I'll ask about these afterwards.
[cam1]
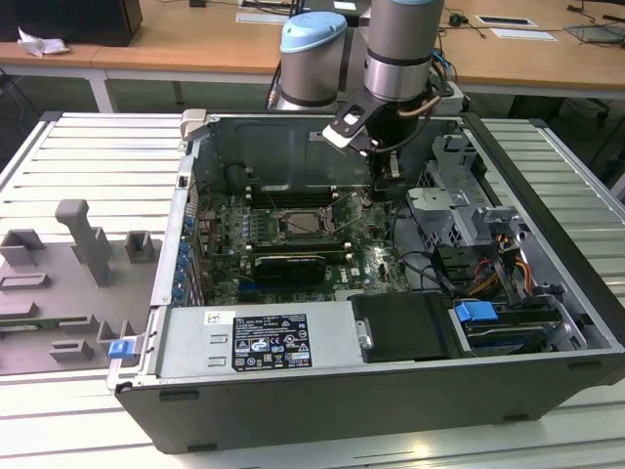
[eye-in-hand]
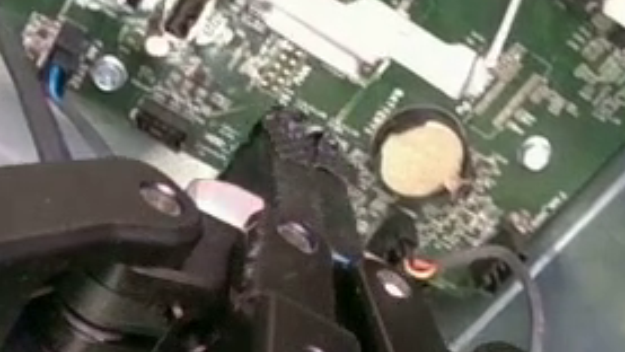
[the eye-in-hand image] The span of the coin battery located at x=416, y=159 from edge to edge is 0.9 in.
